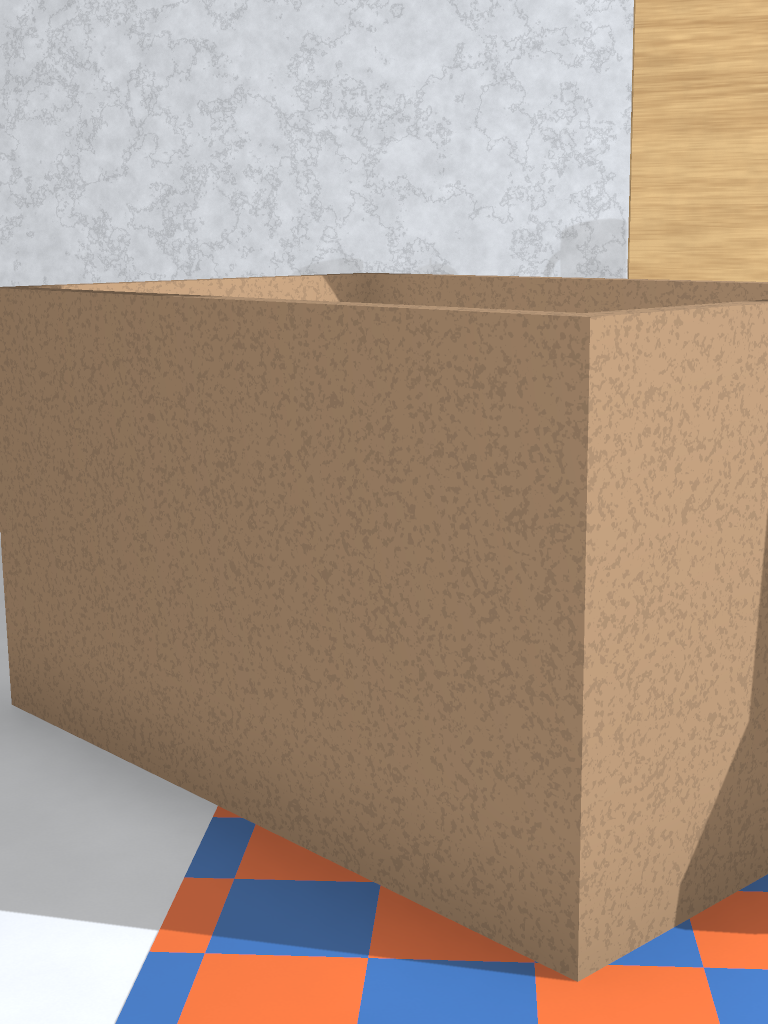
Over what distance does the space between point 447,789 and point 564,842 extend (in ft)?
0.14

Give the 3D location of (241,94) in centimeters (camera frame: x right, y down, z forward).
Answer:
(-38.5, -112.8, 378.0)

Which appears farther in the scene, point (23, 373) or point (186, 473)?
point (23, 373)

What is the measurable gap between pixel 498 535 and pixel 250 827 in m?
0.15

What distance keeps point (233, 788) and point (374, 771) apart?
2.94 inches

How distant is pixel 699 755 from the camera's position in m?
0.39

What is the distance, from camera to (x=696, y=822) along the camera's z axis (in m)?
0.39

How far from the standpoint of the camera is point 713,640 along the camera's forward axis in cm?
38.2

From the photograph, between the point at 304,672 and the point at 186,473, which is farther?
the point at 186,473

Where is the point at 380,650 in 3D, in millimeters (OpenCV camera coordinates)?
(-1, 40, 400)

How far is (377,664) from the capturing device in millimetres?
401

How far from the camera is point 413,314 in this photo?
1.214 feet

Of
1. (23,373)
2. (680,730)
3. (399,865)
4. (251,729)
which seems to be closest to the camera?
(680,730)

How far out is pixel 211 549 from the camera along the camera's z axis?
45.5cm

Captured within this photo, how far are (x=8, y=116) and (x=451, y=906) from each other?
13.131ft

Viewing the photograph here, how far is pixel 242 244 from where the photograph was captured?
12.671ft

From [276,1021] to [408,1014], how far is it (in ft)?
0.11

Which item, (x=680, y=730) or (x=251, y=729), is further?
(x=251, y=729)

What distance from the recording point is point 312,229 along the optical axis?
3.79 m

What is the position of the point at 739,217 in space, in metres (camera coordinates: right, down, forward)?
(0.458, -0.380, 1.804)

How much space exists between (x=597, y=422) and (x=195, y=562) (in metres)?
0.17

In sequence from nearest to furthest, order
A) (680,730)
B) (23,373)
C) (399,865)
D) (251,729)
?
1. (680,730)
2. (399,865)
3. (251,729)
4. (23,373)

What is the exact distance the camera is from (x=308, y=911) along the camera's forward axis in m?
0.40
